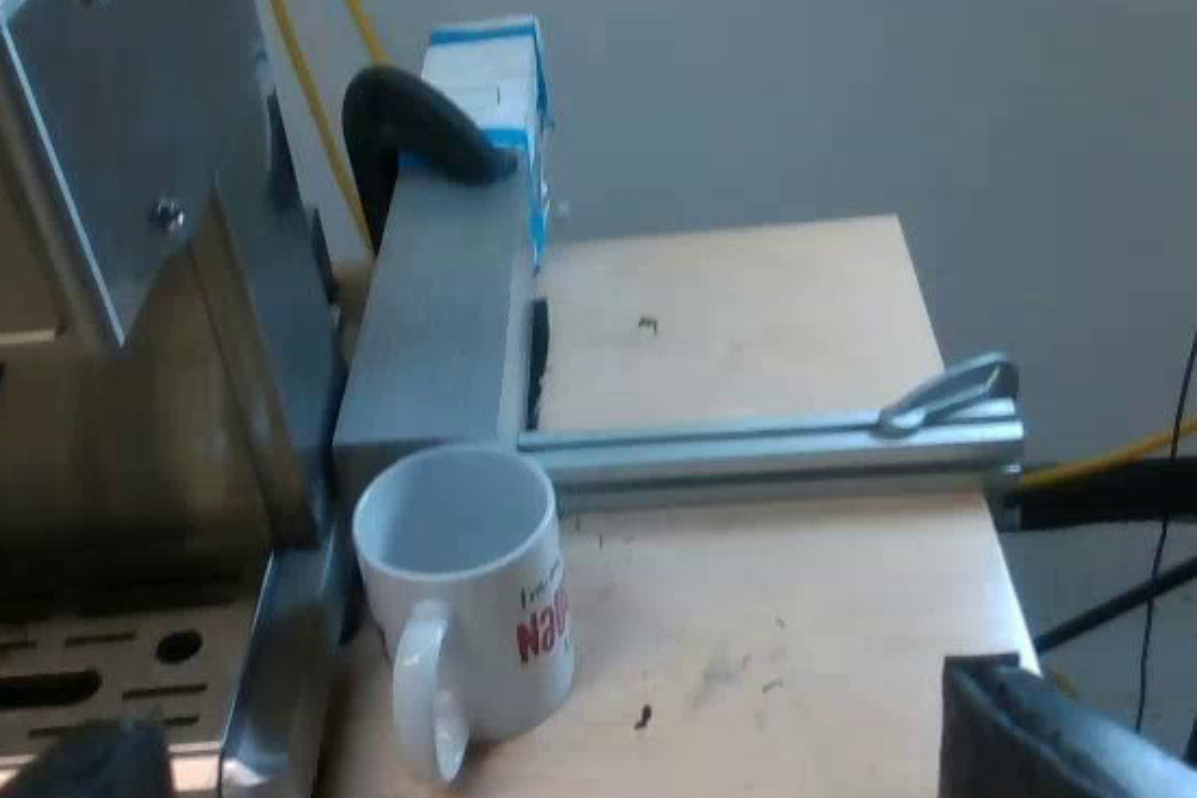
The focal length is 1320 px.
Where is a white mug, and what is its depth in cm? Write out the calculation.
Pixel: (455, 529)
Endpoints: (438, 447), (502, 738)
Span in pixels = √((502 − 438)² + (738 − 447)²) = 298 px
Real span ≈ 12.5 cm
Depth = focal length × real span ÷ span in pixels = 1320 × 12.5 ÷ 298 = 55.4 cm
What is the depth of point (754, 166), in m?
1.410
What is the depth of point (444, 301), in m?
0.704
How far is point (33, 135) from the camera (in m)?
0.354
